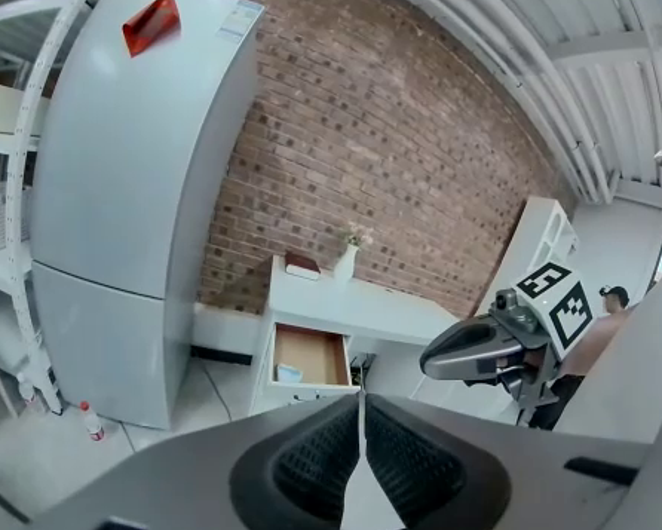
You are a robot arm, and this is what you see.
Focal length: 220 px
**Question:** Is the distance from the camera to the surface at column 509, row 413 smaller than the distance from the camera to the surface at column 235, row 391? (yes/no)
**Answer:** No

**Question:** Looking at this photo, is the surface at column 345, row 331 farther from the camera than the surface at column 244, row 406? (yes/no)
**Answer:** No

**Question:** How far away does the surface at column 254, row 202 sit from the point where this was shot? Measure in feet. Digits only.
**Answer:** 4.2

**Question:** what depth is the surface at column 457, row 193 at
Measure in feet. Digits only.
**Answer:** 5.2

